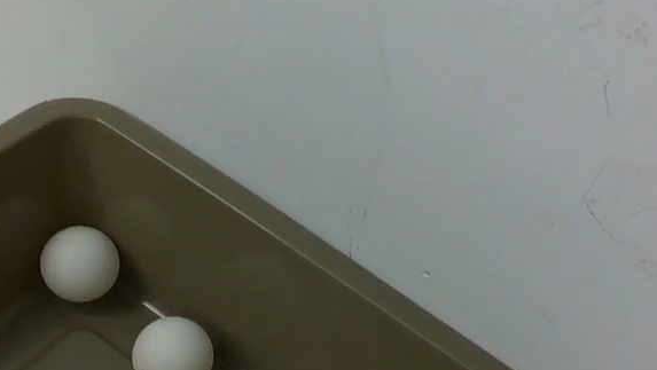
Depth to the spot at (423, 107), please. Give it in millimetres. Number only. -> 414
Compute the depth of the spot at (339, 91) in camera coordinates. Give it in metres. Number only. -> 0.439
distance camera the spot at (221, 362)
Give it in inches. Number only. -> 21.8
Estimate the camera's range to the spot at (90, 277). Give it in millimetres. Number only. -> 541
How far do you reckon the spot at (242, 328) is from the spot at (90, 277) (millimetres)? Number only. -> 83
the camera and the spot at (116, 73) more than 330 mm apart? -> yes
